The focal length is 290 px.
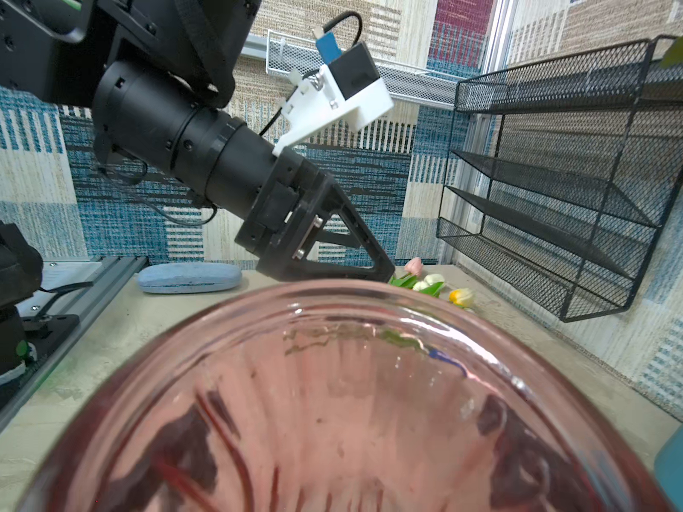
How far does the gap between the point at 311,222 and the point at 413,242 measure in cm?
64.4

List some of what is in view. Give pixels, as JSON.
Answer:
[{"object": "pink ribbed glass vase", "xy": [344, 354]}]

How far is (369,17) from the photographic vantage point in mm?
562

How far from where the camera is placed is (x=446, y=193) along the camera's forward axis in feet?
2.428

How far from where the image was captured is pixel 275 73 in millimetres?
500

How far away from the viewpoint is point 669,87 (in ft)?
1.099

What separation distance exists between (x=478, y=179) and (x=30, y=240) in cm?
93.3

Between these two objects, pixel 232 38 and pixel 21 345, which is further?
pixel 21 345

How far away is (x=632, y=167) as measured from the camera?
1.345 ft

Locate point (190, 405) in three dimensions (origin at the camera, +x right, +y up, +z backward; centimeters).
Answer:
(-4.6, -4.3, -8.9)

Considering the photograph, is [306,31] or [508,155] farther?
[508,155]

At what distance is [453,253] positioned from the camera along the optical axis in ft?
2.510

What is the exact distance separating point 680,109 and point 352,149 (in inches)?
19.76

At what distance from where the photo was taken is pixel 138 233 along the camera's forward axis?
0.604 metres

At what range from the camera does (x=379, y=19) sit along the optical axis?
0.567m

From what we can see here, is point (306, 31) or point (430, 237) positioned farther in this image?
point (430, 237)

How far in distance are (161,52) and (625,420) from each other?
0.550 m

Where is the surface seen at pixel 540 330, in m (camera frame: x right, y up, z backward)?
(0.352, -0.124, -0.498)
